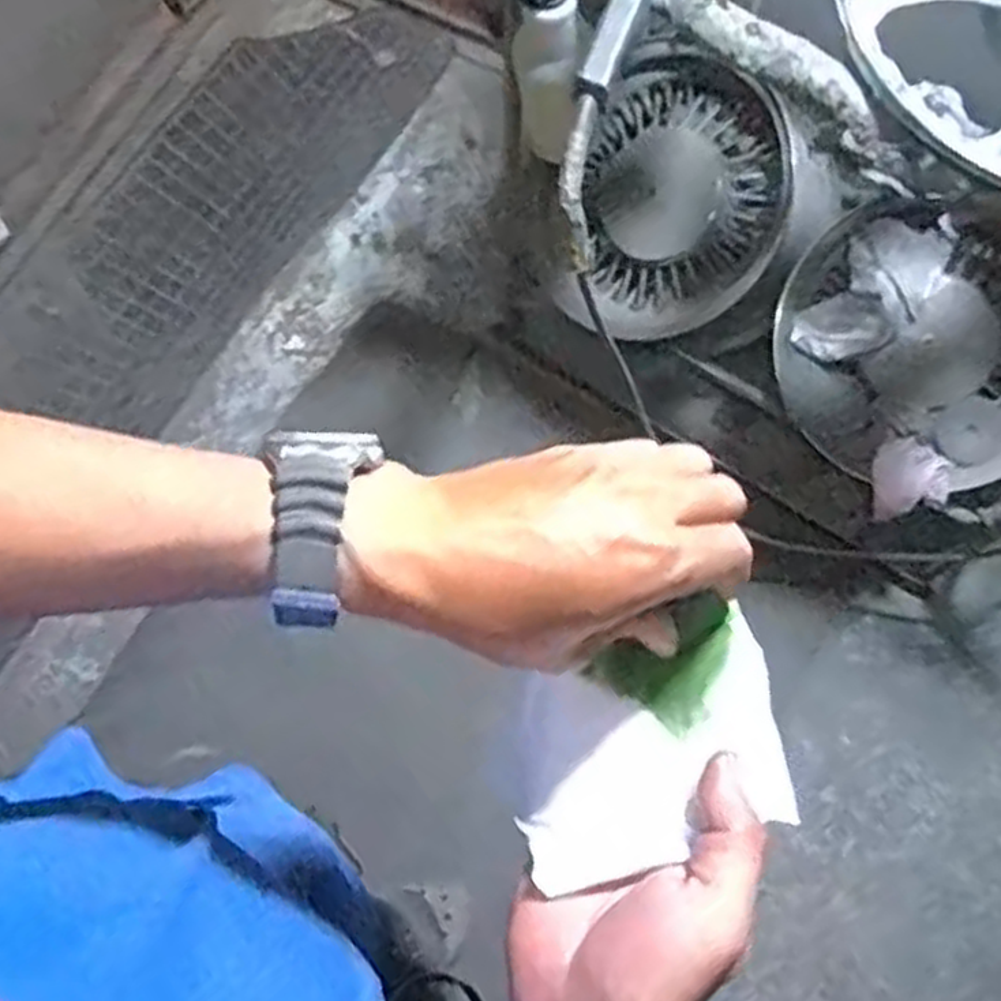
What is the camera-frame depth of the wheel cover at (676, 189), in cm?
126.8
